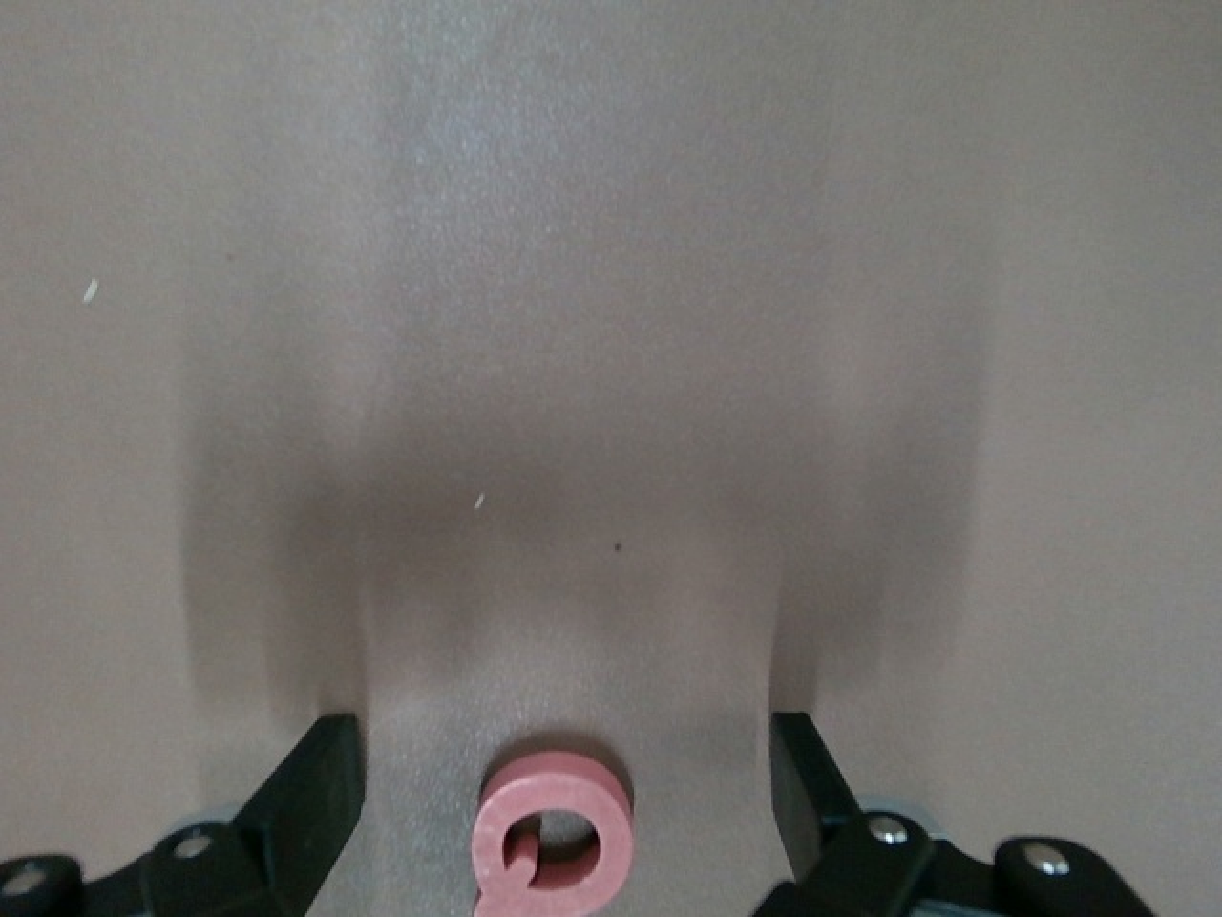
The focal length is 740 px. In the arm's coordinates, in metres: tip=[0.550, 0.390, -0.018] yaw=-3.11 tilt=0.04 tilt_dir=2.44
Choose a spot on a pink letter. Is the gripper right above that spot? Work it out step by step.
Pink letter: at (520, 887)
Going straight down, the gripper lands at: (566, 730)
Error right in the image ≈ -0.010 m
Error up in the image ≈ -0.021 m
Image right, in the arm's axes = (cos(yaw), sin(yaw)) = (cos(-3.11), sin(-3.11)) = (-1.000, -0.032)
Image up, in the arm's axes = (-sin(yaw), cos(yaw)) = (0.032, -1.000)
Move = error right · image right + error up · image up = -0.010 · (-1.000, -0.032) + (-0.021) · (0.032, -1.000) = (0.009, 0.021) m
Target = tip + move = (0.550, 0.390) + (0.009, 0.021) = (0.559, 0.411) m
Length of the move = √(0.009² + 0.021²) = 0.023 m
Lined up (within 0.02 m)? 0.023 ≥ 0.02, so no
